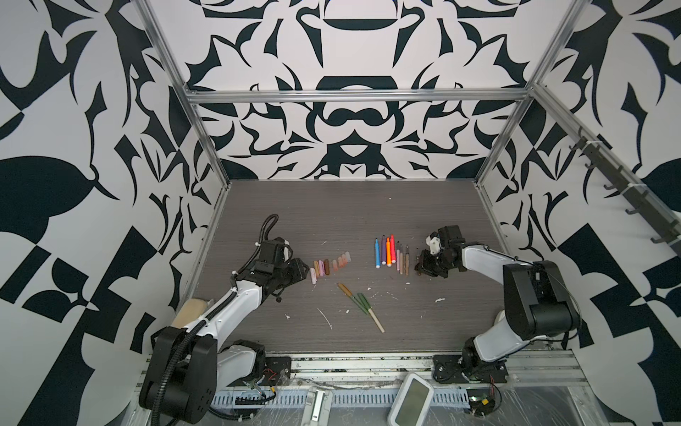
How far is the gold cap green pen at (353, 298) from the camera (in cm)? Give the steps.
True span ≈ 13.5 cm
Edges: (338, 283), (368, 313)
Span in the image = √((368 − 338)² + (313 − 283)²) = 42 px
Focal length ≈ 270 px
Distance = focal length × true span / span in the image = 270 × 13.5 / 42 = 86.8 cm
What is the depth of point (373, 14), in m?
0.778
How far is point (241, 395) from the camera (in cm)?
72.9
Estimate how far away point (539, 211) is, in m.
0.912
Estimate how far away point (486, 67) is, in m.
0.905
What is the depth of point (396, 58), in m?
0.869
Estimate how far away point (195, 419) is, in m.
0.416
